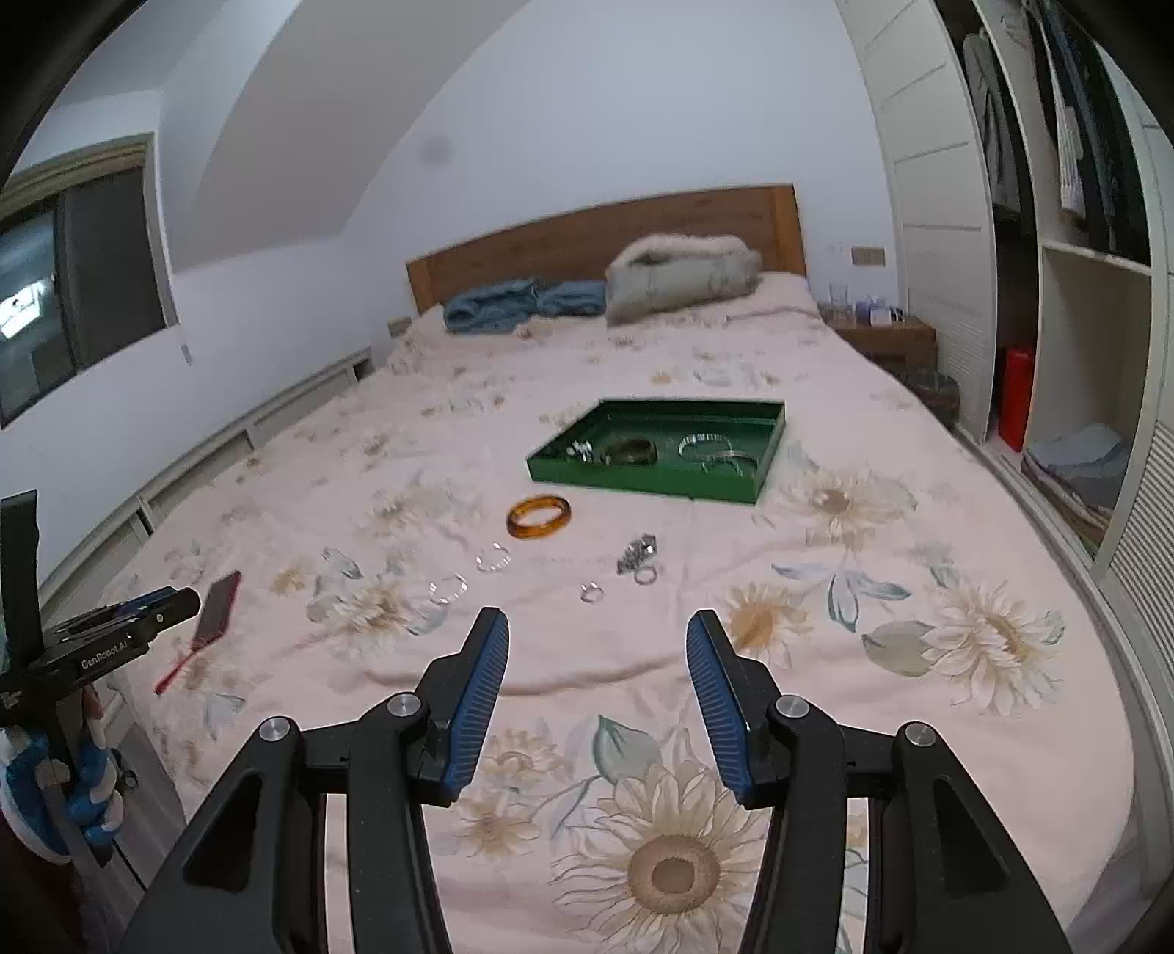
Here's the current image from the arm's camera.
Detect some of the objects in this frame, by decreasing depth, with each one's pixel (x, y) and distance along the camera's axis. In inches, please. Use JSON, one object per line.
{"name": "blue folded cloth", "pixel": [500, 307], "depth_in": 65.6}
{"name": "blue folded cloth", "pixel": [587, 298], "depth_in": 63.2}
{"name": "beige pillow", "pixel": [635, 292], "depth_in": 55.0}
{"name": "wooden nightstand", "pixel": [909, 343], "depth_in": 53.0}
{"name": "dark bangle", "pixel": [642, 451], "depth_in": 24.3}
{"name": "green tray", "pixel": [756, 428], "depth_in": 24.2}
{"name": "amber bangle", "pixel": [515, 529], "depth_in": 19.7}

